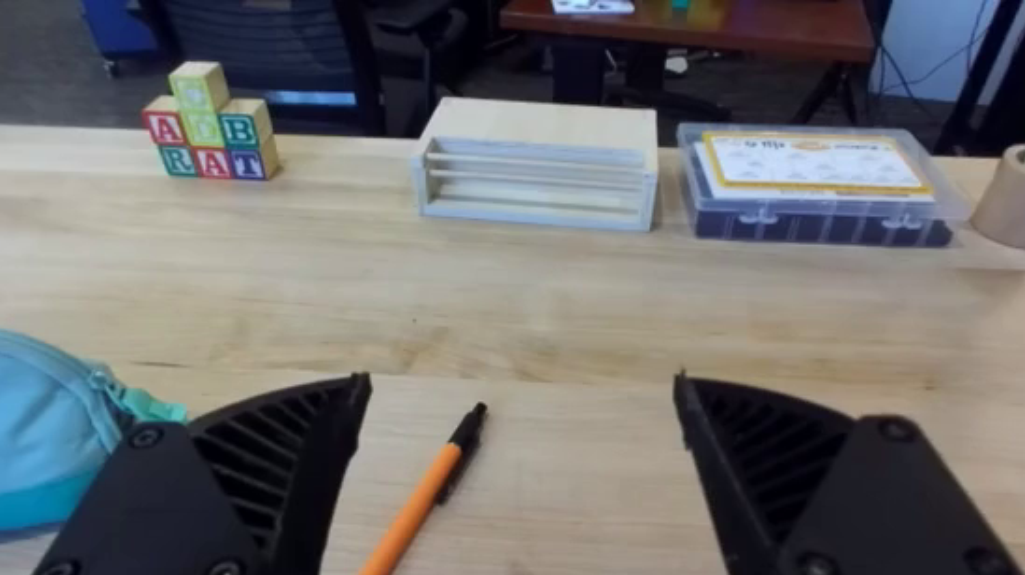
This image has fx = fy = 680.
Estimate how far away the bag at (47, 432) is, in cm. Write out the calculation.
Physical size ≈ 8.6 cm
Edge pixels: (47, 344), (47, 525)
Size in the image = 525 - 344 = 181 px
Depth = focal length * physical size / size in the image = 680 * 8.6 / 181 = 32.3 cm
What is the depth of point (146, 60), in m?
3.042
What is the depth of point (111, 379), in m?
0.330
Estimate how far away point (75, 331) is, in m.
0.434
